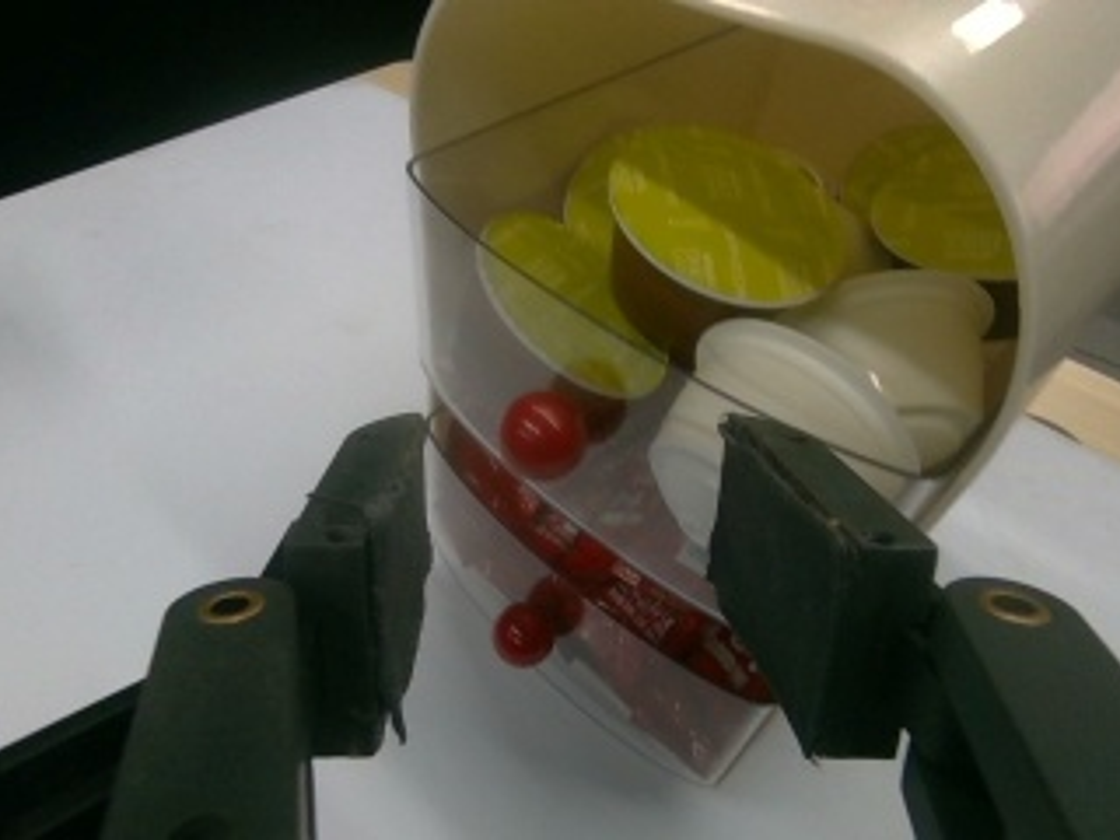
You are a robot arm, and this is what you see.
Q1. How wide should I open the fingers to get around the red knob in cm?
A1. 1.7 cm

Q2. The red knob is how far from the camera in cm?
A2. 14.5 cm

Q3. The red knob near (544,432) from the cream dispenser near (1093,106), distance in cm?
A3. 9.6 cm

